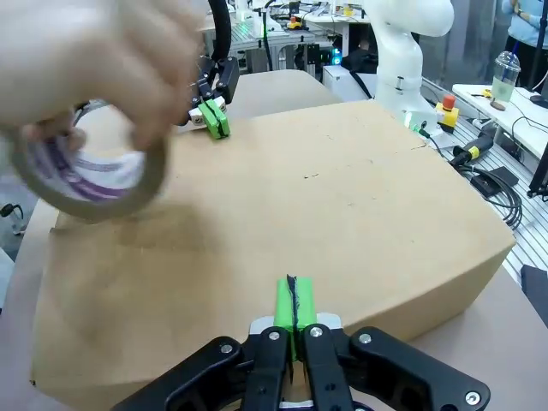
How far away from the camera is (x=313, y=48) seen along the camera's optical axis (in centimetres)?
208.1

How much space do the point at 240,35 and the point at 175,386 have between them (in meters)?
2.308

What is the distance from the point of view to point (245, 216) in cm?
22.2

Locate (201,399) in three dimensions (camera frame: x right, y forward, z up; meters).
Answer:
(-0.023, 0.086, -0.062)

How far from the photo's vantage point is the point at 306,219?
0.711 ft

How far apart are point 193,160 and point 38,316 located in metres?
0.188

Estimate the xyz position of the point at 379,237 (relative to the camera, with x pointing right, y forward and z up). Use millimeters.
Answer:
(73, 201, -20)

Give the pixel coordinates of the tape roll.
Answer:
(86, 184)

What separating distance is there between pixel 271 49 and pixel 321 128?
189.3 centimetres

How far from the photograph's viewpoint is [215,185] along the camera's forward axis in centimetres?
24.8

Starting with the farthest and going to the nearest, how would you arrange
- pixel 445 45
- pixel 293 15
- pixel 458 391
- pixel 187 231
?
pixel 445 45 > pixel 293 15 > pixel 187 231 > pixel 458 391

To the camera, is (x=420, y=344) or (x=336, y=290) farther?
(x=420, y=344)

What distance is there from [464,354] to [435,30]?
0.580 metres

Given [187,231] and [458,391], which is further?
[187,231]

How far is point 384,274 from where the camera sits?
179 mm

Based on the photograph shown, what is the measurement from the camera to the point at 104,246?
20.5cm

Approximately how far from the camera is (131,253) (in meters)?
0.200

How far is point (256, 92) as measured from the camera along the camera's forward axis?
653 mm
